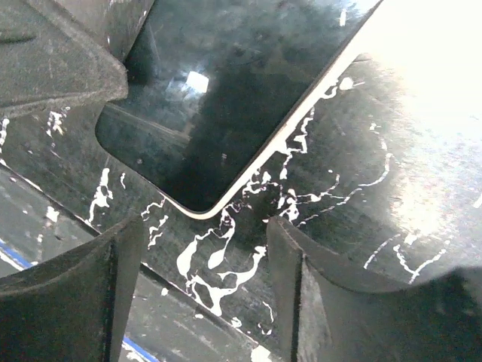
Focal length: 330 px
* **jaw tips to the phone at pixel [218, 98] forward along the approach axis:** 5 centimetres.
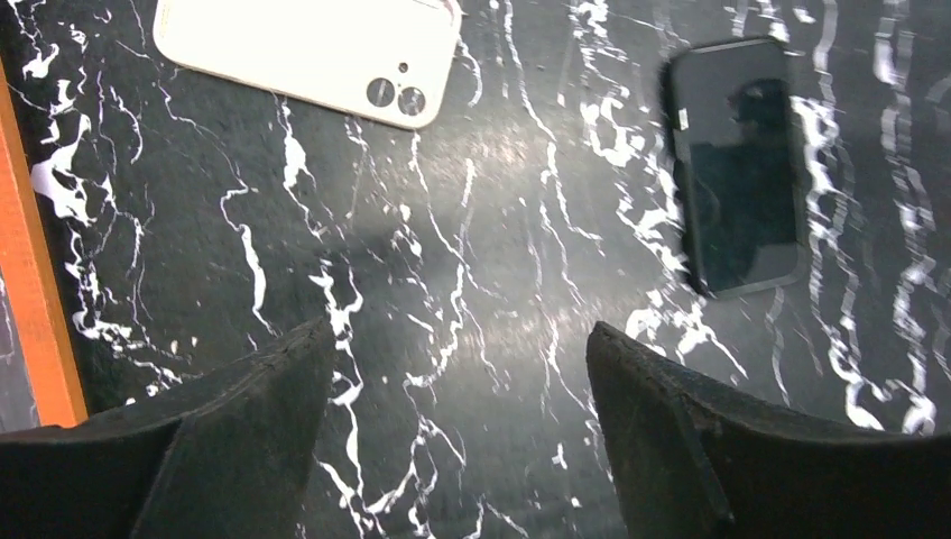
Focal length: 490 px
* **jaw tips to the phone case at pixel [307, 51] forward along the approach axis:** 18 centimetres.
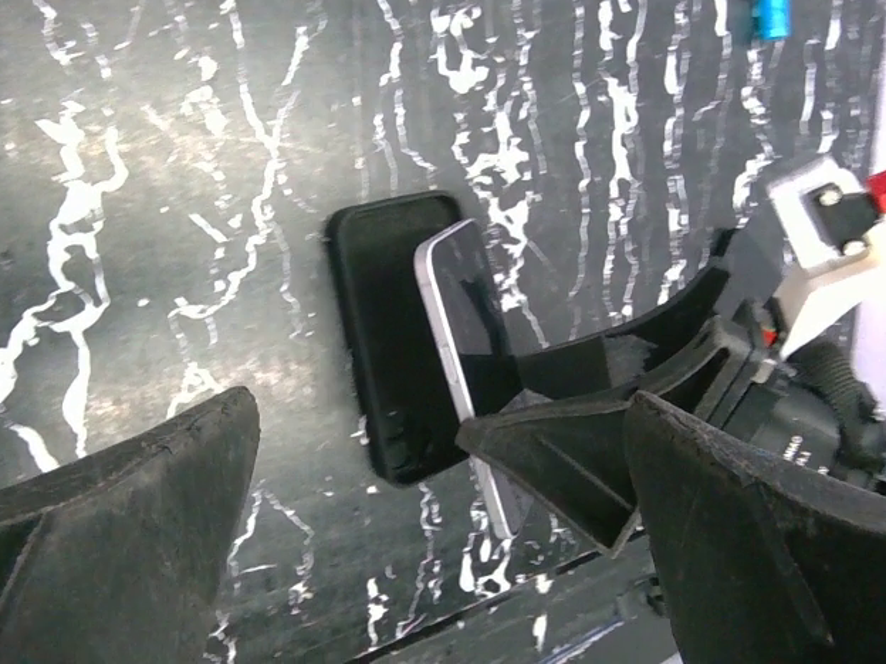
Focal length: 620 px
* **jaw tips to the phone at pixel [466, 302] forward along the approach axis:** 10 centimetres.
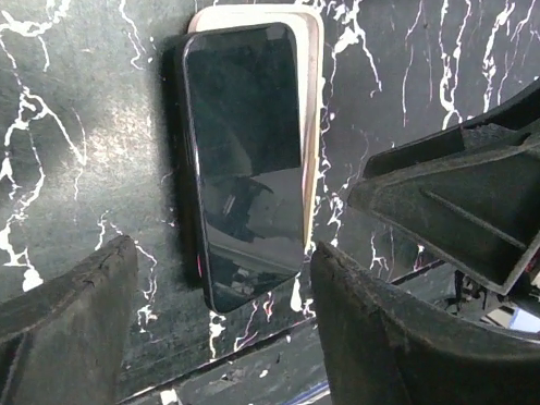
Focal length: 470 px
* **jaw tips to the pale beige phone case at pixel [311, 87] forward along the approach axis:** 14 centimetres.
